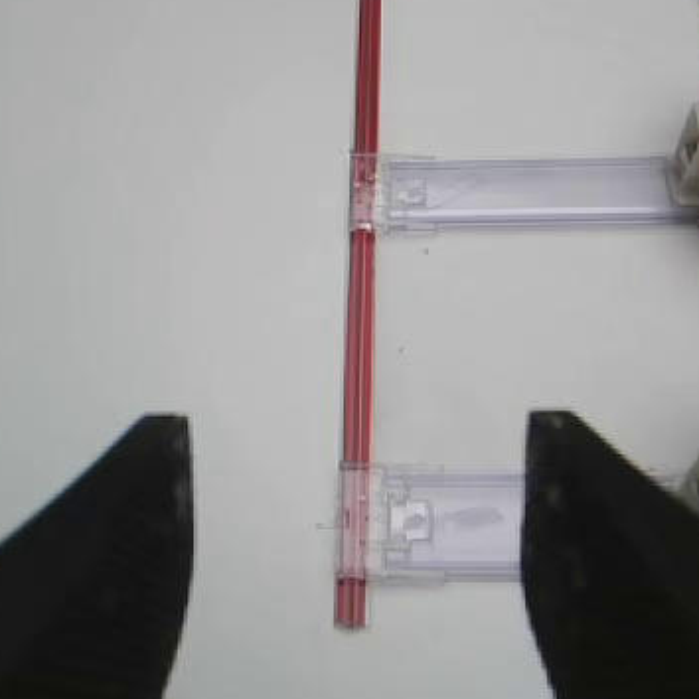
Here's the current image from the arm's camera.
**I need the approach-axis distance from the fingertips to the red strip seen at (x=360, y=312). A rough figure will do. Write numbers in words.**
Two hundred forty-two millimetres.

**How far across, left or right, is the red strip seen at (x=360, y=312) from the jaws? A rough figure will do. Write numbers in words.**
Right: five millimetres.

